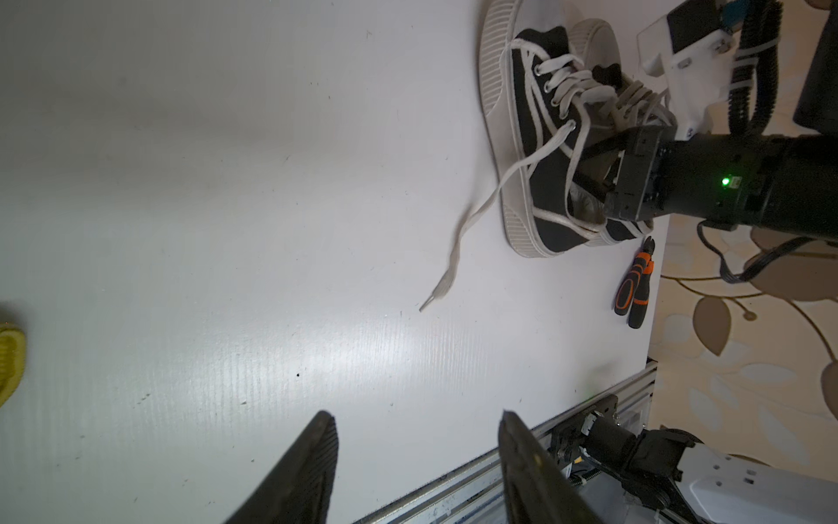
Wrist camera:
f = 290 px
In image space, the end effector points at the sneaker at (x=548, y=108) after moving up.
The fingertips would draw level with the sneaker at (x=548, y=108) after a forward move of two hundred forty-nine millimetres.
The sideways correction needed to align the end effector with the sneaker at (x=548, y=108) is one hundred twenty-five millimetres to the right.
